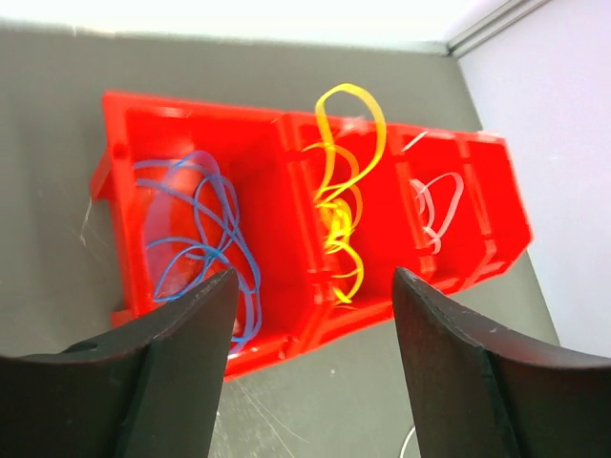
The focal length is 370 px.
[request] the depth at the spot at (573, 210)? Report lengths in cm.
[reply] 60.8 centimeters.
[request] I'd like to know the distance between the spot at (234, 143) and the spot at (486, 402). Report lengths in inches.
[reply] 9.9 inches.
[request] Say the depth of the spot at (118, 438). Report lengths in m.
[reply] 0.066 meters.
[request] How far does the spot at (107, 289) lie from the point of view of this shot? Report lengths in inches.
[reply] 9.8 inches.
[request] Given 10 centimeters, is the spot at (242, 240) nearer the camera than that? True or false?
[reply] False.
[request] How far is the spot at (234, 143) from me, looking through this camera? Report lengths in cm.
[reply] 28.2 centimeters.
